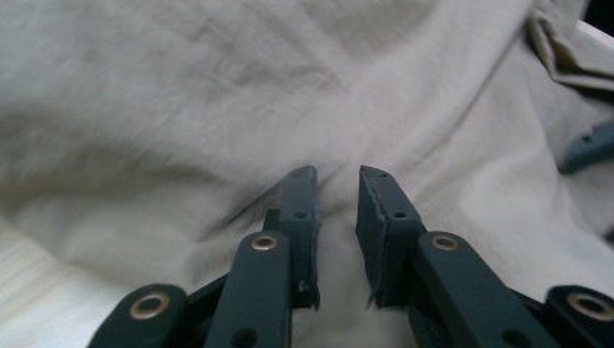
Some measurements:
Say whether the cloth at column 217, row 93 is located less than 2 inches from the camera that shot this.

No

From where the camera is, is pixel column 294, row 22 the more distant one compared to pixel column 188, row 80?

Yes

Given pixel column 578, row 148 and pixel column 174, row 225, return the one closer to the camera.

Pixel column 174, row 225

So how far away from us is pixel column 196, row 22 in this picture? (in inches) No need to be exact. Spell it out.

Four inches

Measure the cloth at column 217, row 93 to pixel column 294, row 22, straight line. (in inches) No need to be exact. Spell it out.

Two inches

